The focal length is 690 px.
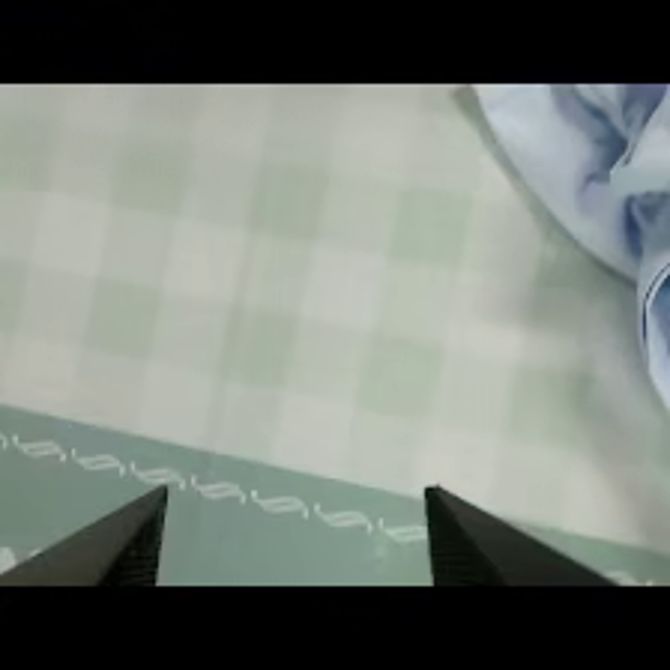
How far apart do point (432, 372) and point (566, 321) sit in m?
0.076

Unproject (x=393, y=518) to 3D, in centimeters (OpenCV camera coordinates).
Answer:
(5.5, 7.9, 36.8)

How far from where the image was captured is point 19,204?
40.1cm

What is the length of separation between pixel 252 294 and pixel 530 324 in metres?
0.152

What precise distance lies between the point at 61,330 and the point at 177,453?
98 millimetres

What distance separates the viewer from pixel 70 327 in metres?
0.394

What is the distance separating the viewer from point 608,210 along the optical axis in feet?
1.209

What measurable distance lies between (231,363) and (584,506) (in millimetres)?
203

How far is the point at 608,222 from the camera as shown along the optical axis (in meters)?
0.368

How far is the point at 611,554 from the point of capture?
356mm

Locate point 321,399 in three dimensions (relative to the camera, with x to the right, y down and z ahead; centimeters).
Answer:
(1.7, 1.5, 37.7)

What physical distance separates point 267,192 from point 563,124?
0.165 metres

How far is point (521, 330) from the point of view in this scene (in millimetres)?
368

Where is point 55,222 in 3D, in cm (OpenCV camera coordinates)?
(-13.7, -8.7, 39.8)

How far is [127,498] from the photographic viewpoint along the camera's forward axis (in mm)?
383

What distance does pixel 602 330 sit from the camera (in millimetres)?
364

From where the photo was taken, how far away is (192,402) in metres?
0.384

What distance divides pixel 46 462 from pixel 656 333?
1.103 ft
